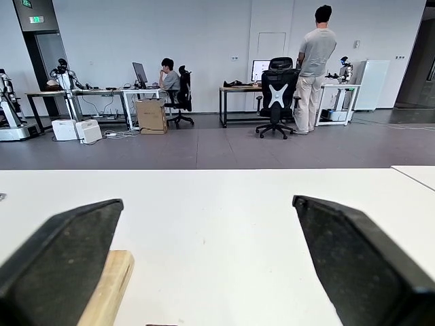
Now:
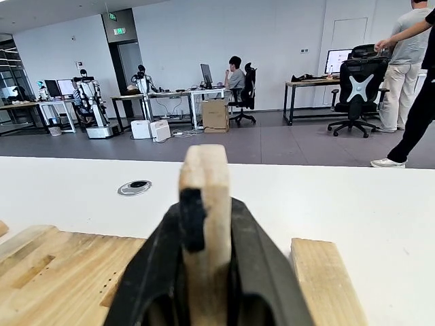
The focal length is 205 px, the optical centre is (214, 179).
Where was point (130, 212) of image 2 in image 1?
out of view
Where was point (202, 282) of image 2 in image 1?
out of view
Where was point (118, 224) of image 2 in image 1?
out of view
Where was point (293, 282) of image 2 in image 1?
on the gripper
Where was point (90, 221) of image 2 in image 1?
out of view
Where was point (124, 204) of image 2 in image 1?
out of view
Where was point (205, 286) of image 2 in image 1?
out of view
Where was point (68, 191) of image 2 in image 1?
out of view
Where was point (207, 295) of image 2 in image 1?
out of view
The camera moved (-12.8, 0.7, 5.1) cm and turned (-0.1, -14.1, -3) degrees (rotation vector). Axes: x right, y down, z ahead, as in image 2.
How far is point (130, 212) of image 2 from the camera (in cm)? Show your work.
Match in image 1: out of view, so can't triangulate
Depth by eye ≈ 28.3 cm
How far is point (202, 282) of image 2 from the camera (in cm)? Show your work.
Match in image 1: out of view, so can't triangulate
Depth by eye ≈ 6.1 cm
